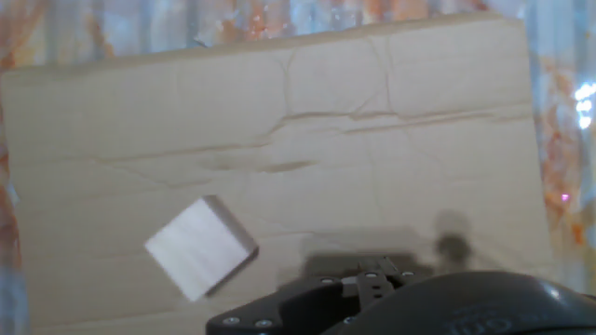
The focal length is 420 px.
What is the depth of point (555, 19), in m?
0.394
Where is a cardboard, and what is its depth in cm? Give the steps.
Pixel: (352, 131)
Edge pixels: (17, 213), (535, 148)
Apparent size = √((535 − 17)² + (213 − 148)²) = 522 px
Real size ≈ 48.2 cm
Depth = focal length × real size ÷ apparent size = 420 × 48.2 ÷ 522 = 38.8 cm
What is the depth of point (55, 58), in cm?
40.0
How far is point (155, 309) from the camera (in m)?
0.389
